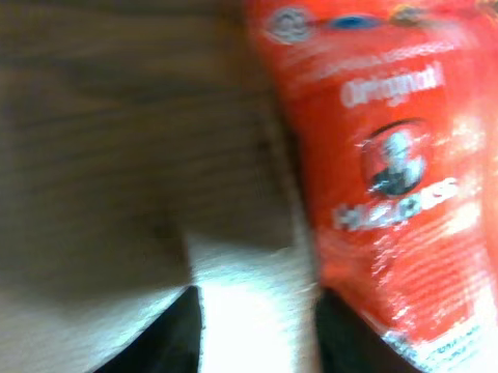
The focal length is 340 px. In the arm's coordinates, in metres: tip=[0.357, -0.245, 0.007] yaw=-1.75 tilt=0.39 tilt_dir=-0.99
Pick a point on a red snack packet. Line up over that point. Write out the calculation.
Red snack packet: pixel (433, 93)
Spot straight below the gripper: (244, 286)
Offset right in the picture ≈ 0.040 m
Offset up in the picture ≈ 0.058 m
Picture right, in the arm's axes = (cos(yaw), sin(yaw)) = (cos(-1.75), sin(-1.75)) = (-0.178, -0.984)
Picture up, in the arm's axes = (-sin(yaw), cos(yaw)) = (0.984, -0.178)
Move = offset right × picture right + offset up × picture up = 0.040 × (-0.178, -0.984) + 0.058 × (0.984, -0.178) = (0.050, -0.050) m
Target = tip + move = (0.357, -0.245) + (0.050, -0.050) = (0.407, -0.295) m
Length of the move = √(0.050² + (-0.050)²) = 0.071 m
Lined up already (within 0.02 m)? 0.071 ≥ 0.02, so no
